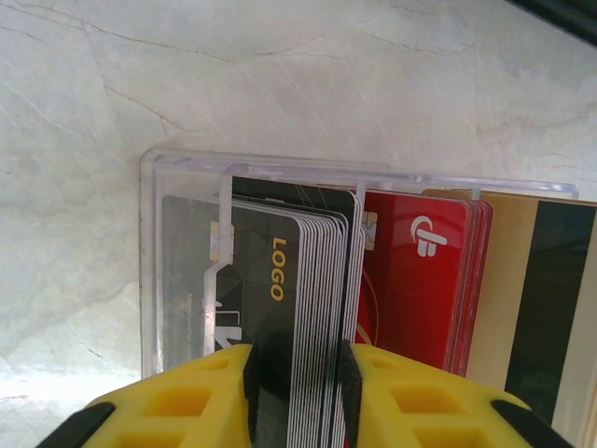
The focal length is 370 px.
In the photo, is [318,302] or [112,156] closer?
[318,302]

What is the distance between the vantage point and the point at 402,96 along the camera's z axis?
0.151m

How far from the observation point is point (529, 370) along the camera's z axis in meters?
0.112

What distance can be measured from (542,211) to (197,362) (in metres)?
0.101

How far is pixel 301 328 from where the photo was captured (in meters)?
0.086

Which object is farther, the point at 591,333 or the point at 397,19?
the point at 397,19

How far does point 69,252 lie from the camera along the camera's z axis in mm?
115

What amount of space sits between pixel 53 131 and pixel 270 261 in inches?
3.04

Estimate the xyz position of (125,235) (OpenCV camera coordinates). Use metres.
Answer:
(-0.055, 0.003, 0.120)

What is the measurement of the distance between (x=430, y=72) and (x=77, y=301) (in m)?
0.160

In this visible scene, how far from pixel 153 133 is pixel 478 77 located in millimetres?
143

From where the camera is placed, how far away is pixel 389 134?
0.152 metres

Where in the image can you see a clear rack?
[187, 177]

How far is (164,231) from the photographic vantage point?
0.125 m

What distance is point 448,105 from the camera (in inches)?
6.34

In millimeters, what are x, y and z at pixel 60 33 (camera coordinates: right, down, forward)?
(-67, -55, 103)

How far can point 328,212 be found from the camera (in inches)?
3.50

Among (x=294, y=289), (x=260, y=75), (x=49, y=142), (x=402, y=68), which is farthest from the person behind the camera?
(x=402, y=68)
